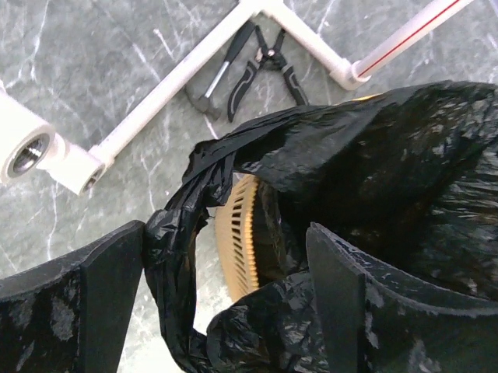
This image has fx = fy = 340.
> Say the gripper slides left. Does it end up farther from the hammer seen at x=201, y=101? Answer yes or no.
No.
> Pretend the robot grabs the white pipe seen at x=105, y=151 and brings it to the hammer seen at x=201, y=101. Does the gripper carry it left or right in the frame?
Right.
> Determine whether a 10 cm forward translation of the gripper leaves the fingertips short of the point level with the white pipe seen at x=105, y=151. Answer yes or no.
Yes.
